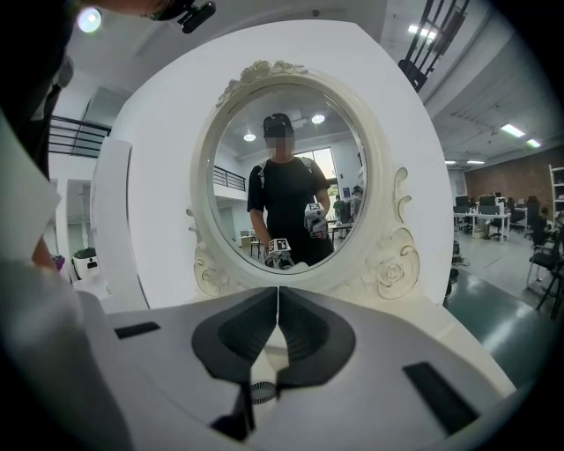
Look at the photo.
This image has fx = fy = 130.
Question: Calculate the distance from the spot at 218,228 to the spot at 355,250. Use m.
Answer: About 0.374 m.

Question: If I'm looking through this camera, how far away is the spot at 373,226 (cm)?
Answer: About 24.6 cm.

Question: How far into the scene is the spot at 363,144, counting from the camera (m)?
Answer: About 0.248 m.

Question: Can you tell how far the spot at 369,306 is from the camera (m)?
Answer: About 0.262 m.

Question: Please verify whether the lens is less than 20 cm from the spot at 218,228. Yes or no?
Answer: No.

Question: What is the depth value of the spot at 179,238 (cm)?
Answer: About 42.5 cm.

